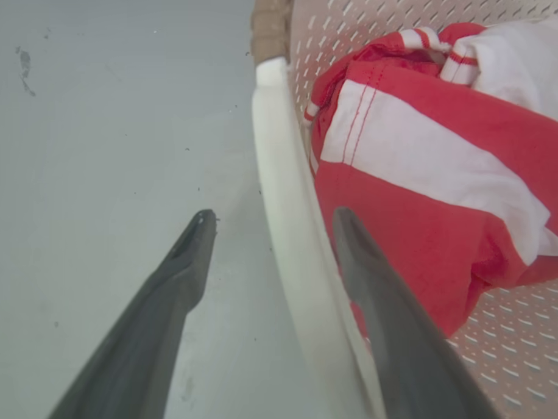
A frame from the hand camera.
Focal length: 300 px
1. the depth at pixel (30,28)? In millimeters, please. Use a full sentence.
From the viewpoint of this photo, pixel (30,28) is 245 mm away.
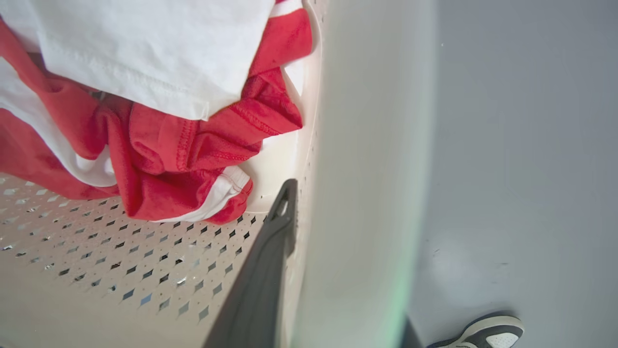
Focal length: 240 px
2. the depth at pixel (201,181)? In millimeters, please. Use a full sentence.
From the viewpoint of this photo, pixel (201,181) is 171 mm away.
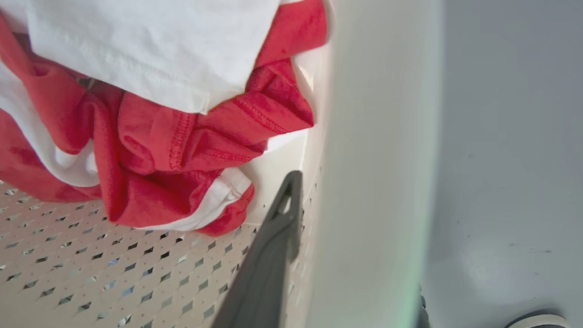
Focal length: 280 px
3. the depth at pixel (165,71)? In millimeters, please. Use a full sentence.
From the viewpoint of this photo, pixel (165,71) is 153 mm away.
